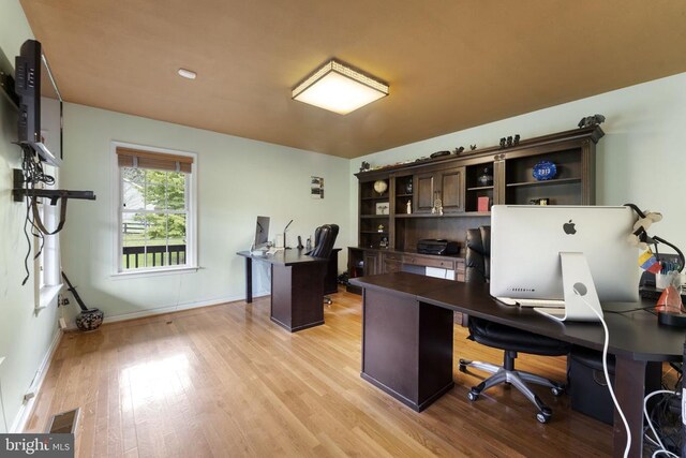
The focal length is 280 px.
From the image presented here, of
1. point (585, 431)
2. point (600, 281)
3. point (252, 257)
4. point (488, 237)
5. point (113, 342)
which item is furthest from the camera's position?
point (252, 257)

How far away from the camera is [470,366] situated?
2.28 m

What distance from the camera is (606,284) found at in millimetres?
1308

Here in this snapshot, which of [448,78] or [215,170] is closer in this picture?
[448,78]

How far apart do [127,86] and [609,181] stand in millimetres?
4822

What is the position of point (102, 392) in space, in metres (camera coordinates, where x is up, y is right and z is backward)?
(-1.17, -1.73, -2.04)

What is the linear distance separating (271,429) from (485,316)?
4.58ft

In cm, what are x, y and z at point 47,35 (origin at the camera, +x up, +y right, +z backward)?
(136, -209, -201)

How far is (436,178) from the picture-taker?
407 centimetres

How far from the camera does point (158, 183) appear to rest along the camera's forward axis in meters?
3.77

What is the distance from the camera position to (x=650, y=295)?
167 cm

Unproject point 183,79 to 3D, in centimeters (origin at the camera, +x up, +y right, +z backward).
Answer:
(138, -147, -262)

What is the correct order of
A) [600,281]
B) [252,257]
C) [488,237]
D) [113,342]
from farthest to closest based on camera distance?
[252,257]
[113,342]
[488,237]
[600,281]

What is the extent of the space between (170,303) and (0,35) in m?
3.14

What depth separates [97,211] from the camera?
330 cm

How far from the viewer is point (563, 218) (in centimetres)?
132

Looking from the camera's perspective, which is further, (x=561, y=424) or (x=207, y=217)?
(x=207, y=217)

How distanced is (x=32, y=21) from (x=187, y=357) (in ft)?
8.83

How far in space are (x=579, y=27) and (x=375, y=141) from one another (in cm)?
290

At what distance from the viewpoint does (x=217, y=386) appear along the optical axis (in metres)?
2.13

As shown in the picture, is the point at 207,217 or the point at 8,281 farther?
the point at 207,217

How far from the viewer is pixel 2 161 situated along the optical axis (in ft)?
4.73

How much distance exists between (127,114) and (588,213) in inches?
178
